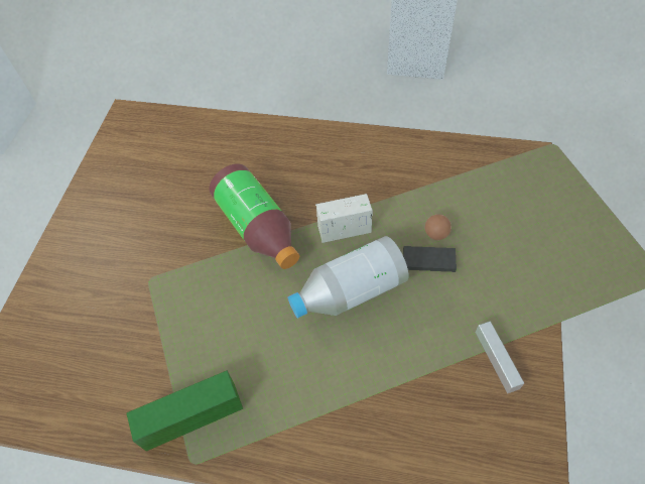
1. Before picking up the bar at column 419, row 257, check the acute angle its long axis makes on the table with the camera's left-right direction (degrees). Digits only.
5
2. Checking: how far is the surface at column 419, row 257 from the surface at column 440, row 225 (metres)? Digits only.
0.053
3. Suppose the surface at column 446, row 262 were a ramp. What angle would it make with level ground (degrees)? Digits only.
1
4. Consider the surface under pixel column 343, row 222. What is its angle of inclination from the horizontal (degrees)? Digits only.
90
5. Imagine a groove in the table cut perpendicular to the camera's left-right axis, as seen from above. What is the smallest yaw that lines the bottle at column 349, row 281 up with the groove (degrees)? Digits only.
67
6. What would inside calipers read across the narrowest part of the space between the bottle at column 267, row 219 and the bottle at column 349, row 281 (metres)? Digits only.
0.033
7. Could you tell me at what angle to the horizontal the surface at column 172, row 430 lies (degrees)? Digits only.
89
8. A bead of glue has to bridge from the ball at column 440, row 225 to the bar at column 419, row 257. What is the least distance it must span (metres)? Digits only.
0.011
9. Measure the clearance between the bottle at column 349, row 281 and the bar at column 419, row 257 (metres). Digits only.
0.013
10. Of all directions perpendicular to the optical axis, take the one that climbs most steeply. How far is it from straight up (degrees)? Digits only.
57
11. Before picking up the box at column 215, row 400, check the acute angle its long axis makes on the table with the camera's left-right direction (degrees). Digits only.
24
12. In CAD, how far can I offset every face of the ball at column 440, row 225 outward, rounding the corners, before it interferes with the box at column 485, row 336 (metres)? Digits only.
0.137
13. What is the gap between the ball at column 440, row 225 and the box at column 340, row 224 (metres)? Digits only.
0.075
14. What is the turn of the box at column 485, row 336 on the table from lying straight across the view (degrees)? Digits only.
72
